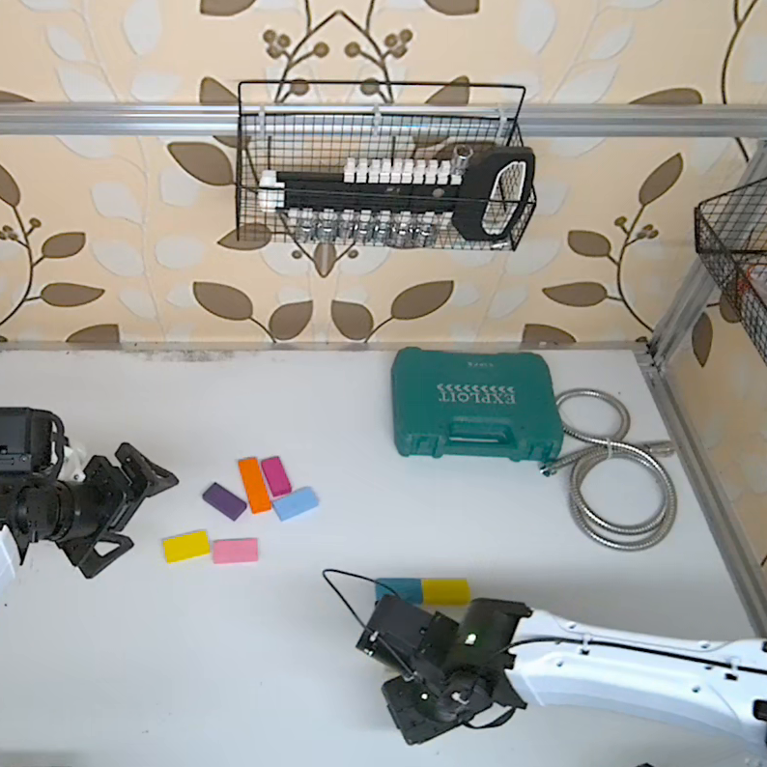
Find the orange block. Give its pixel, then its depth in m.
(250, 468), 1.066 m
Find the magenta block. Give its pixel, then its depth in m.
(279, 483), 1.048 m
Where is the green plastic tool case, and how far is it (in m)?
(445, 402), 1.086 m
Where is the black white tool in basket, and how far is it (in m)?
(371, 202), 0.860 m
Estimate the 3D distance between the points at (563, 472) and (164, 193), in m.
0.720
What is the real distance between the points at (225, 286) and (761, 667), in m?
0.906
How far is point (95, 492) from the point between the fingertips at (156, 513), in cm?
10.7
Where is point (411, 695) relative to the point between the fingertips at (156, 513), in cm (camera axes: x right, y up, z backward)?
27.6, -17.7, 7.5
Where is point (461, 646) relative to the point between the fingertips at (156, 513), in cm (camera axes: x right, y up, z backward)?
29.1, -8.2, 21.4
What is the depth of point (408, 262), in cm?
113.2
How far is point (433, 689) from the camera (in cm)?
66.8
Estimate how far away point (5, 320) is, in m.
1.245
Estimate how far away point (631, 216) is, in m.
1.072
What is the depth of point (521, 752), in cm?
81.1
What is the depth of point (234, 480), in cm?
105.4
